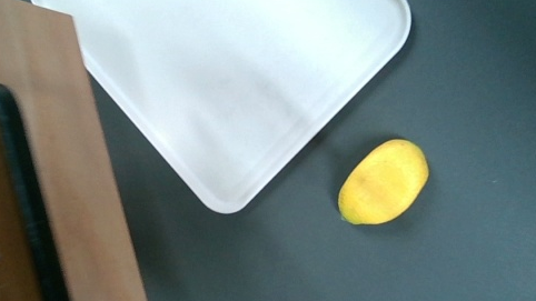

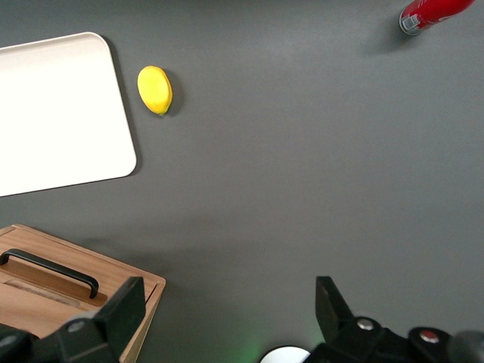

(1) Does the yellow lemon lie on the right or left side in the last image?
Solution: left
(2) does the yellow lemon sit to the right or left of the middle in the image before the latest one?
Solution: right
